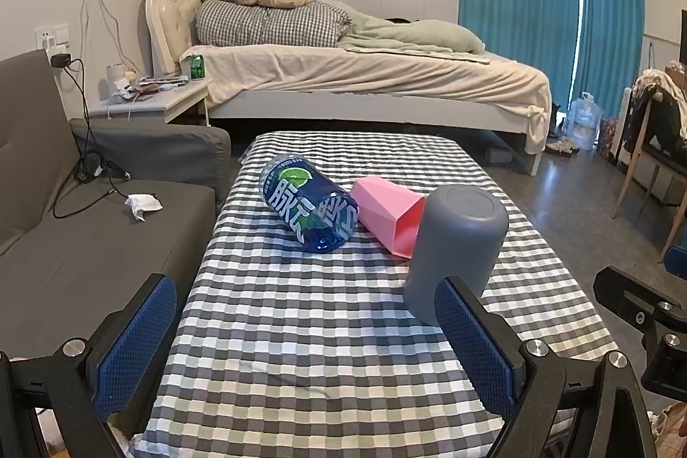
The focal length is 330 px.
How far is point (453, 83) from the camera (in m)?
1.46
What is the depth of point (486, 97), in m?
1.45
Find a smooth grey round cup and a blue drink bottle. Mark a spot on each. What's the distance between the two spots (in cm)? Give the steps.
Smooth grey round cup: pixel (465, 224), depth ≈ 20.7 cm
Blue drink bottle: pixel (311, 204), depth ≈ 30.5 cm
Difference in the image plane ≈ 10.3 cm
Depth difference = 30.5 - 20.7 = 9.8 cm
Distance = sqrt(difference in the image plane^2 + depth difference^2) = sqrt(10.3^2 + 9.8^2) = 14.2 cm
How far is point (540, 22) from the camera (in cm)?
246.2
